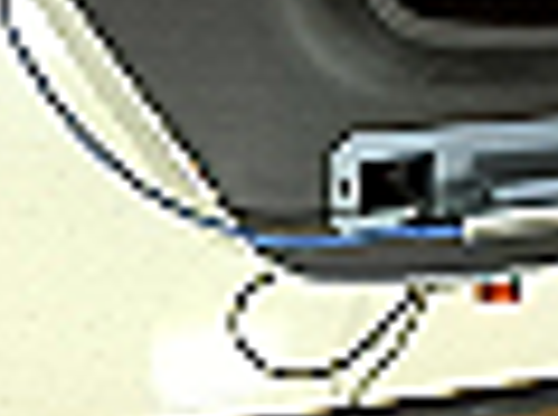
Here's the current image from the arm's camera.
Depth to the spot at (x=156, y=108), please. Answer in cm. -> 38.9cm
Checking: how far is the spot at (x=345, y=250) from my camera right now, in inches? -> 17.0in
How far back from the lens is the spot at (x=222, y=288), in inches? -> 33.8in
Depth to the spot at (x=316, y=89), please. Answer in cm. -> 40.2cm
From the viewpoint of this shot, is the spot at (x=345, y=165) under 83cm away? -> yep
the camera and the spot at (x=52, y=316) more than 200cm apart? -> nope
